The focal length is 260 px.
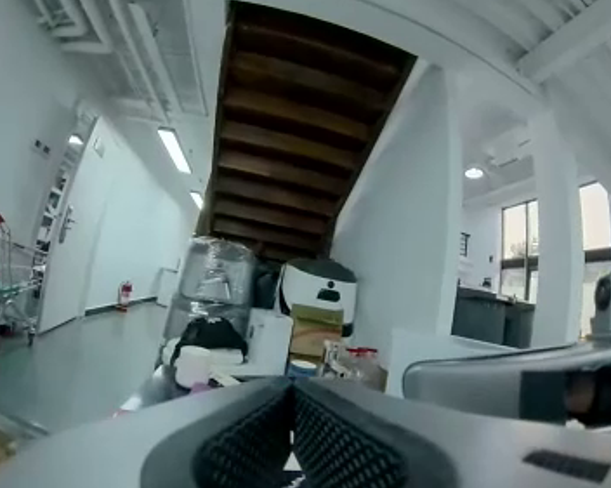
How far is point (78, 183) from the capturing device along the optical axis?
72.00 inches

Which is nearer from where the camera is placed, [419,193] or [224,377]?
[224,377]

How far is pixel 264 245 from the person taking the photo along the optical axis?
277.4 cm

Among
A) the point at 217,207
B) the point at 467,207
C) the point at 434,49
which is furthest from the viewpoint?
the point at 467,207

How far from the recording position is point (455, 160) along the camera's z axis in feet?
4.283

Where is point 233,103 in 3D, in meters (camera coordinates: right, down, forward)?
(-0.522, -1.042, 1.758)

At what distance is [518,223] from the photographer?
6.320 m

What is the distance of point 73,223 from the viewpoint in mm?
1894

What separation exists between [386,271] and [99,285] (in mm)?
3233

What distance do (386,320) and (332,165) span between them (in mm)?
1312

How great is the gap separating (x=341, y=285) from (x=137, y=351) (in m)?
1.916

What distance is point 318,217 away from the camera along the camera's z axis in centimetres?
275.6

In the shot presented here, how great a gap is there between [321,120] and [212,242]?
1.215m

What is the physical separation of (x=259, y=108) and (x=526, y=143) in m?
6.521

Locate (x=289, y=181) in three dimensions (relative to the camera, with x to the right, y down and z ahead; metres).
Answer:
(-0.144, -0.557, 2.285)

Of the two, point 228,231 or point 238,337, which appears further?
point 228,231

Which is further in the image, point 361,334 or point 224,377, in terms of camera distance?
point 361,334

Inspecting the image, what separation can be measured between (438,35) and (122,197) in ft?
11.775

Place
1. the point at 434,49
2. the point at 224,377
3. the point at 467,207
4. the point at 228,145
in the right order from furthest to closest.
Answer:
the point at 467,207, the point at 228,145, the point at 434,49, the point at 224,377

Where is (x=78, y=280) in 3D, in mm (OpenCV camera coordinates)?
(-2371, 373, 2191)

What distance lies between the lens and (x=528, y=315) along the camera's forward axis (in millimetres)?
1595

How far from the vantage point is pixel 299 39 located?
1.444 m

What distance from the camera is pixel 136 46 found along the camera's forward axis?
55.06 inches
